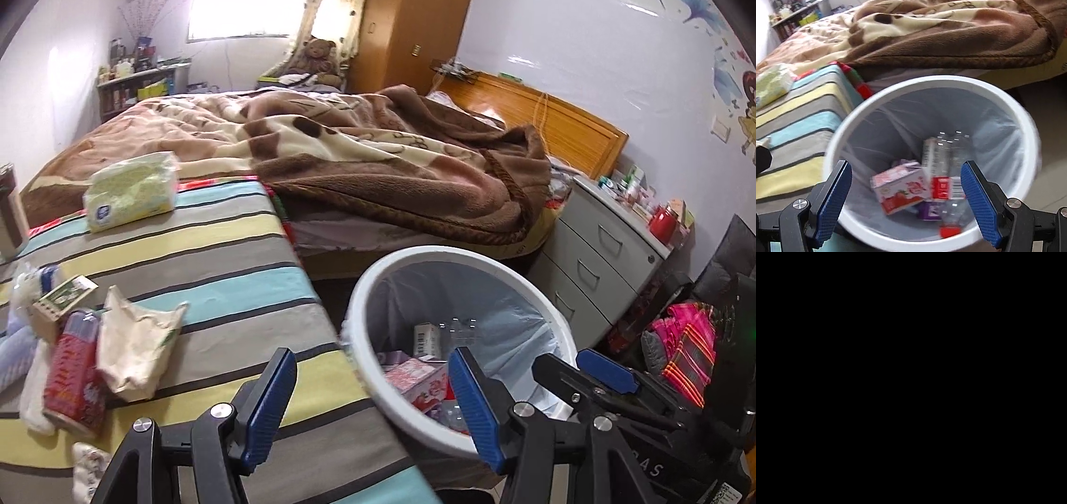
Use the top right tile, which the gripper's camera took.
In this image, the depth of the spot at pixel (865,128) is roughly twenty-eight centimetres.
Checking the spot at pixel (805,3) against the bin located at (1031,140), the farther from the camera turns out to be the spot at pixel (805,3).
Seen from the camera, of the spot at pixel (814,88) and the spot at pixel (963,251) the further one is the spot at pixel (814,88).
The bin located at (1031,140) lies at a distance from the spot at pixel (1054,56) of about forty-seven centimetres.
In camera coordinates, the spot at pixel (1007,126) has a depth of twenty-two centimetres.
The estimated distance from the spot at pixel (805,3) to the spot at pixel (865,128) is two hundred sixty-five centimetres.
With the spot at pixel (947,198) set to zero depth, the spot at pixel (1054,56) sits at twenty-one centimetres.
